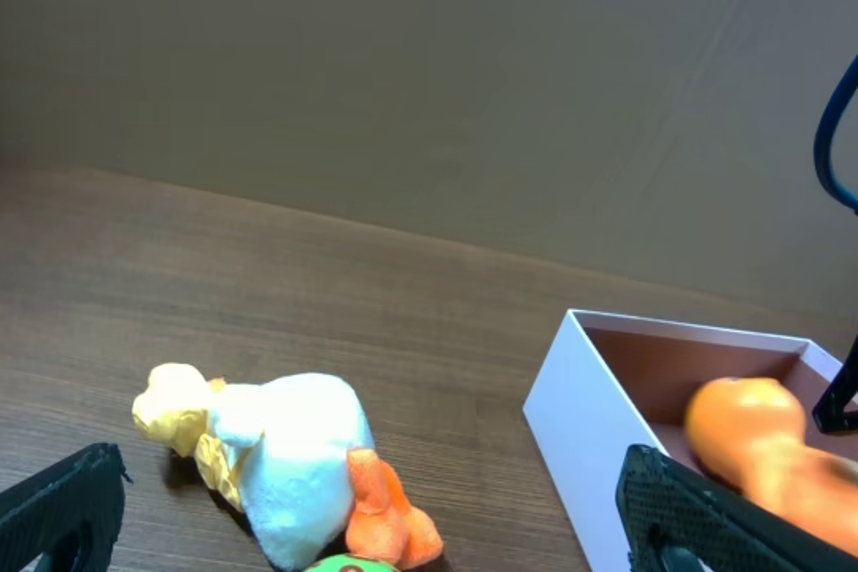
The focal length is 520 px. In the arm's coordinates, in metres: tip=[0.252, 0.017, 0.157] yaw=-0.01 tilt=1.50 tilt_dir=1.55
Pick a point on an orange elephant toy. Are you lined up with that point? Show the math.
Orange elephant toy: pixel (393, 534)
Going straight down, the gripper lands: below the image
Gap right in the image ≈ 0.036 m
Gap up in the image ≈ 0.085 m
Image right, in the arm's axes = (cos(yaw), sin(yaw)) = (cos(-0.01), sin(-0.01)) = (1.000, -0.010)
Image up, in the arm's axes = (-sin(yaw), cos(yaw)) = (0.010, 1.000)
Move = gap right * image right + gap up * image up = 0.036 * (1.000, -0.010) + 0.085 * (0.010, 1.000) = (0.037, 0.085) m
Target = tip + move = (0.252, 0.017) + (0.037, 0.085) = (0.289, 0.102) m
Distance to move = sqrt(0.037^2 + 0.085^2) = 0.093 m
Lined up (within 0.02 m)? 0.093 >= 0.02, so no
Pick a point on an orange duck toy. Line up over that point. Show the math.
Orange duck toy: pixel (809, 485)
Going straight down, the gripper lands: below the image
Gap right in the image ≈ 0.271 m
Gap up in the image ≈ 0.130 m
Image right, in the arm's axes = (cos(yaw), sin(yaw)) = (cos(-0.01), sin(-0.01)) = (1.000, -0.010)
Image up, in the arm's axes = (-sin(yaw), cos(yaw)) = (0.010, 1.000)
Move = gap right * image right + gap up * image up = 0.271 * (1.000, -0.010) + 0.130 * (0.010, 1.000) = (0.272, 0.127) m
Target = tip + move = (0.252, 0.017) + (0.272, 0.127) = (0.524, 0.144) m
Distance to move = sqrt(0.272^2 + 0.127^2) = 0.300 m
Lined up already (within 0.02 m)? 0.300 >= 0.02, so no
